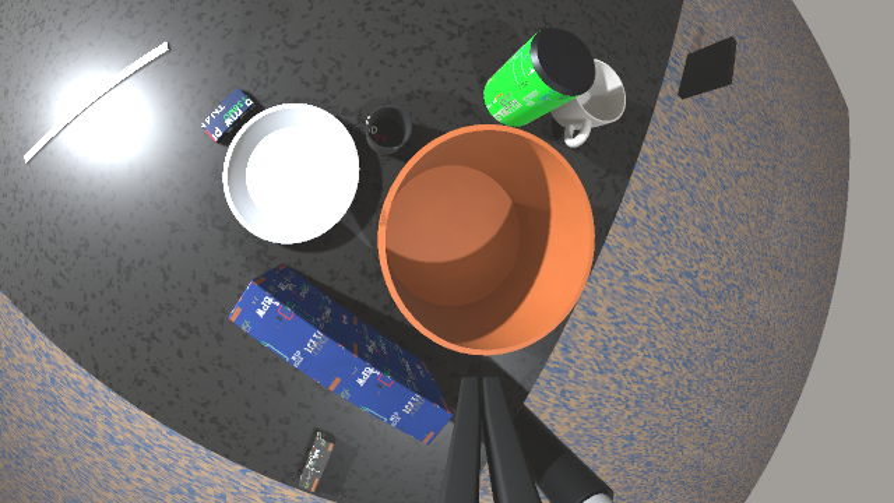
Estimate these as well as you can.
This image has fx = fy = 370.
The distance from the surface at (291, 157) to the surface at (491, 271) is 0.24 metres.
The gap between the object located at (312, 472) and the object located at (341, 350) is 0.10 metres.
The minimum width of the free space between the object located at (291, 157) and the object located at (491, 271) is 0.03 metres.
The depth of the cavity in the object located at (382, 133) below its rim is 0.03 metres.
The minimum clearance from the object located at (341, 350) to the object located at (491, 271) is 0.04 metres.
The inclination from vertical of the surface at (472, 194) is 90 degrees.
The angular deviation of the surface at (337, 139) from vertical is 57 degrees.
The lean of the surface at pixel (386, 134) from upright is 90 degrees.
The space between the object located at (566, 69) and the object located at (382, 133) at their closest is 0.09 metres.
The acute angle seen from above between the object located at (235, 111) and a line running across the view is 45 degrees.
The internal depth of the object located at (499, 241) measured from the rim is 0.12 metres.
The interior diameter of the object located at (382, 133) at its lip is 0.04 metres.
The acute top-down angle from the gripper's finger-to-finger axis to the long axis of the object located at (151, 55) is 25 degrees.
